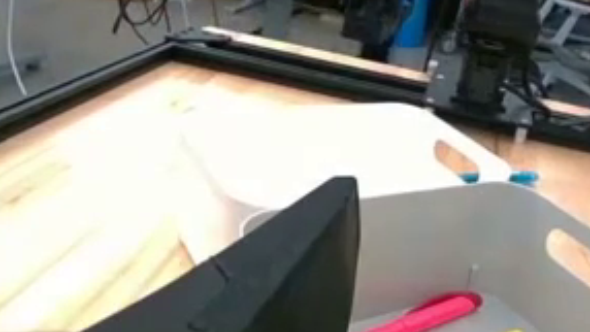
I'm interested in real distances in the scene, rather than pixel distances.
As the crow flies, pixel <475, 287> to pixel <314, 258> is 38 centimeters.
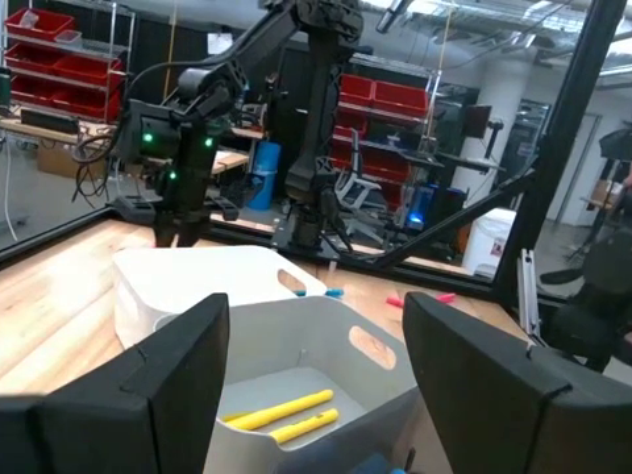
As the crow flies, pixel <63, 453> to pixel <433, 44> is 515 centimeters.
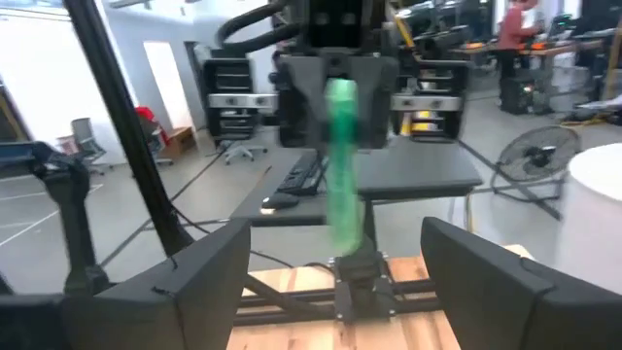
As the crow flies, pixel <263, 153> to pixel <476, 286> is 500 centimeters.
